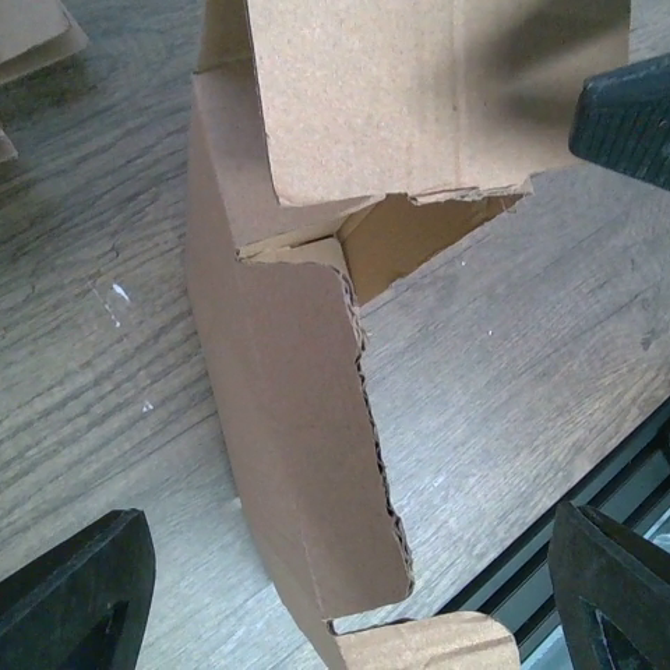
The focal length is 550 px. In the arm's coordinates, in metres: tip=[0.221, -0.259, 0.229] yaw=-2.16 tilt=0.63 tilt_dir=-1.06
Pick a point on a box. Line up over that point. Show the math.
Box: at (363, 131)
Spot straight below the gripper: (233, 452)
Offset right in the picture ≈ 0.003 m
Offset up in the picture ≈ 0.074 m
Picture right, in the arm's axes = (cos(yaw), sin(yaw)) = (cos(-2.16), sin(-2.16)) = (-0.556, -0.831)
Picture up, in the arm's axes = (-sin(yaw), cos(yaw)) = (0.831, -0.556)
Move = offset right × picture right + offset up × picture up = 0.003 × (-0.556, -0.831) + 0.074 × (0.831, -0.556) = (0.060, -0.044) m
Goal = tip + move = (0.221, -0.259) + (0.060, -0.044) = (0.281, -0.303) m
Distance to move = √(0.060² + (-0.044)²) = 0.074 m
Lined up before moving (within 0.02 m)? 0.074 ≥ 0.02, so no
